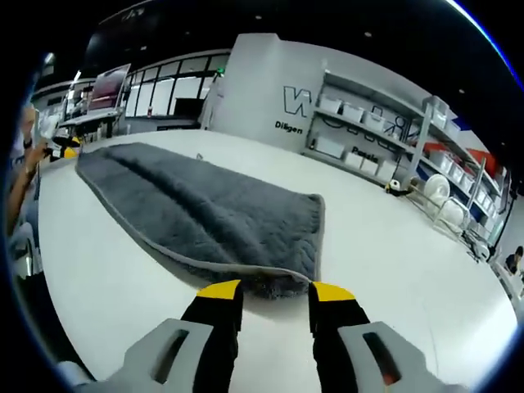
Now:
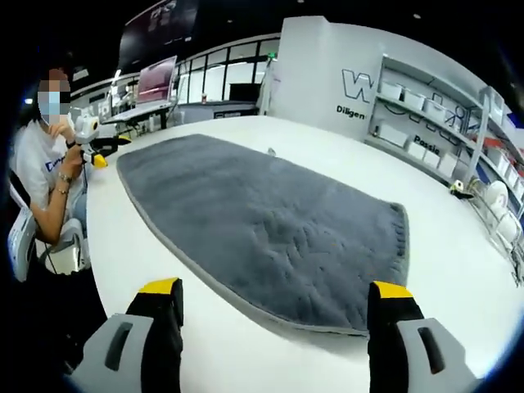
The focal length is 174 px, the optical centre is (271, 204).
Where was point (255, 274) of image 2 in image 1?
[170, 243]
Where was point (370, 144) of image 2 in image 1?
[307, 156]
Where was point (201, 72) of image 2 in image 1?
[151, 84]
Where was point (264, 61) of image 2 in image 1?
[211, 77]
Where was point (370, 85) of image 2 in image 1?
[310, 100]
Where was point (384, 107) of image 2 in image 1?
[322, 121]
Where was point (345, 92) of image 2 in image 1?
[284, 108]
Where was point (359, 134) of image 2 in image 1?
[296, 148]
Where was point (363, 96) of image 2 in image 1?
[302, 111]
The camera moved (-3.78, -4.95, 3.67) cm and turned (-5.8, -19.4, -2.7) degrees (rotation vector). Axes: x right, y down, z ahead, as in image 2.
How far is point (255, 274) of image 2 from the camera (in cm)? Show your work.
Match in image 1: (170, 243)
Lens distortion: too large to triangulate
Estimated depth ≈ 16.6 cm
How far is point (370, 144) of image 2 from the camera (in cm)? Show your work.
Match in image 1: (307, 156)
Lens distortion: too large to triangulate
Estimated depth ≈ 212.4 cm
